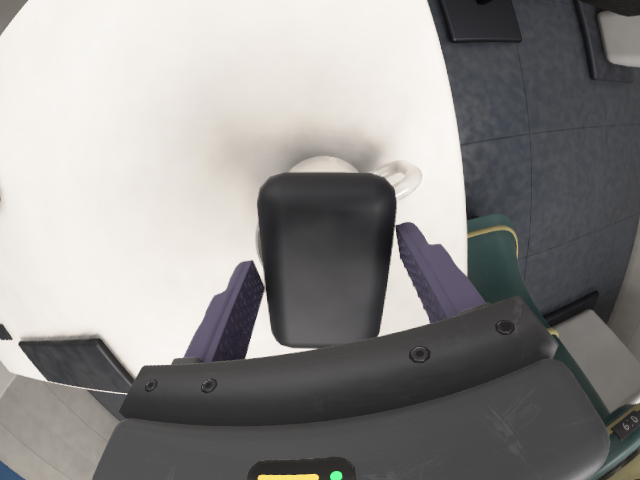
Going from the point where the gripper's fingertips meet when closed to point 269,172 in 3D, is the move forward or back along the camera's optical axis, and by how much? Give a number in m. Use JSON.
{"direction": "forward", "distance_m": 0.096}

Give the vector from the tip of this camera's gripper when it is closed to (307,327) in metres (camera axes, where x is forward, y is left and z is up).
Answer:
(0.002, 0.011, -0.039)

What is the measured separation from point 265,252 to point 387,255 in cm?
6.1

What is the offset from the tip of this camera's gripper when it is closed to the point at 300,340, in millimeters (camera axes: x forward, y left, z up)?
(7, 15, -49)

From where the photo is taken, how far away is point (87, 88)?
202mm

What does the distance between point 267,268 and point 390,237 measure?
0.209 ft

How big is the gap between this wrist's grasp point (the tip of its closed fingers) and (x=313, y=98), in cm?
14.7

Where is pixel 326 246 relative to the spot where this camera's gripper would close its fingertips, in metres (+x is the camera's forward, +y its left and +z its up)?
(-0.020, 0.001, 0.007)

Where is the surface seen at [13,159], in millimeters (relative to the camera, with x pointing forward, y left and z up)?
(225, 443, 116)

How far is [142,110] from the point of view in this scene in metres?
0.219

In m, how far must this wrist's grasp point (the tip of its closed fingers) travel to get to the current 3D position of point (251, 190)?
0.136

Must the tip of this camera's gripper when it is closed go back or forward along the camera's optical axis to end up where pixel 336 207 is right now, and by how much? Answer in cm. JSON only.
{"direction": "back", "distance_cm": 2.8}

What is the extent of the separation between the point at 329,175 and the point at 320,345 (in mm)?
98

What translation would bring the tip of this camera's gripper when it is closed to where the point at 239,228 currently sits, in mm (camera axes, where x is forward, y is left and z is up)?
(120, 83, 21)

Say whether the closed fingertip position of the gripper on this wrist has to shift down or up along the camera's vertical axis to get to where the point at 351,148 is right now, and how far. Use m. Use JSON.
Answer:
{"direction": "up", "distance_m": 0.090}

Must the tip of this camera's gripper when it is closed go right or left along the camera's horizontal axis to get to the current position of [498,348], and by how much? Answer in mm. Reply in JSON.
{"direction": "right", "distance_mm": 34}

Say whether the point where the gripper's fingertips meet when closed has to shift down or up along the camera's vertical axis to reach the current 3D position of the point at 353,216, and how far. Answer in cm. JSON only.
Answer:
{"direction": "up", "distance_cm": 2.0}

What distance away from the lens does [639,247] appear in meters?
1.052

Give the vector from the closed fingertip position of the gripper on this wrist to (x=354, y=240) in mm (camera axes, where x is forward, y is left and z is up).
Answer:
(-22, -12, 10)

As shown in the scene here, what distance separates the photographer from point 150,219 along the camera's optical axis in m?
0.268
